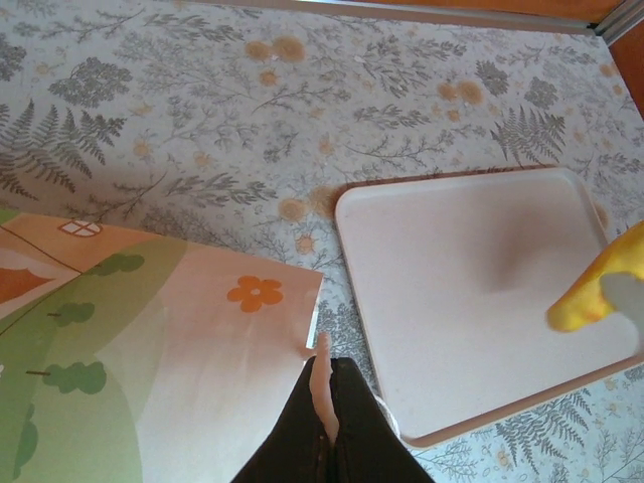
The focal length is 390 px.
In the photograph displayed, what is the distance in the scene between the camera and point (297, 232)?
1.329 ft

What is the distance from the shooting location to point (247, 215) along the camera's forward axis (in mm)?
395

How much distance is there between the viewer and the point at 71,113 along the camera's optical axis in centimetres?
37.3

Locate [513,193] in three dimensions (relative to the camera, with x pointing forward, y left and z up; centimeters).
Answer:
(51.1, -25.0, 6.1)

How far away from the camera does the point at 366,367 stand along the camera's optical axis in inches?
15.08

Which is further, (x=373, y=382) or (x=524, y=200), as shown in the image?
(x=524, y=200)

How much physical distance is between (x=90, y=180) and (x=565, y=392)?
542mm

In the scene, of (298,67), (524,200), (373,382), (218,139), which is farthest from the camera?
(524,200)

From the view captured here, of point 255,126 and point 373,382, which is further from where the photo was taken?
point 255,126

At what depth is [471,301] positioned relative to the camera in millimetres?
441

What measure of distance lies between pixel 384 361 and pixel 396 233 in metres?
0.138

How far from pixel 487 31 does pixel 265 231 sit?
491mm

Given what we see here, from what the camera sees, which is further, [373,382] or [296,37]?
[296,37]

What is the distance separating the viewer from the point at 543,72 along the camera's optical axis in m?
0.614

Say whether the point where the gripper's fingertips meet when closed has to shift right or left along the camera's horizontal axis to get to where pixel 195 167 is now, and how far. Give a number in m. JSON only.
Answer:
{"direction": "left", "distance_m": 0.129}

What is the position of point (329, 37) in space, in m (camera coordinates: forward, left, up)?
(0.501, -0.009, 0.260)

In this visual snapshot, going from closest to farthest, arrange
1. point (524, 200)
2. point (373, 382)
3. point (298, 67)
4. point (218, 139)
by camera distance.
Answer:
point (373, 382) → point (218, 139) → point (298, 67) → point (524, 200)

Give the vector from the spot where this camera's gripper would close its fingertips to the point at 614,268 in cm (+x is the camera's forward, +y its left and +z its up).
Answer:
(21.9, -23.5, 1.1)

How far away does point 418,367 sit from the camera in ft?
1.304

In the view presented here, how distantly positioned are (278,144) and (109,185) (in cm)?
17.3

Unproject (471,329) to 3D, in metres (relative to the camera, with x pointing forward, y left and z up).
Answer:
(0.430, -0.163, -0.098)

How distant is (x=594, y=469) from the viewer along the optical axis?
424mm

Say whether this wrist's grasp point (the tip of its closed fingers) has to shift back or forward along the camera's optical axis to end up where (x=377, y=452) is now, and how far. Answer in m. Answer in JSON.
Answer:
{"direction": "back", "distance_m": 0.041}

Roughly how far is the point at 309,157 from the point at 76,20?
0.914 feet

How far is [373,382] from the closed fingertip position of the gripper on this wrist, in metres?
0.308

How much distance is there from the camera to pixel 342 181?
44.0 centimetres

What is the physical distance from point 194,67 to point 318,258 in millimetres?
249
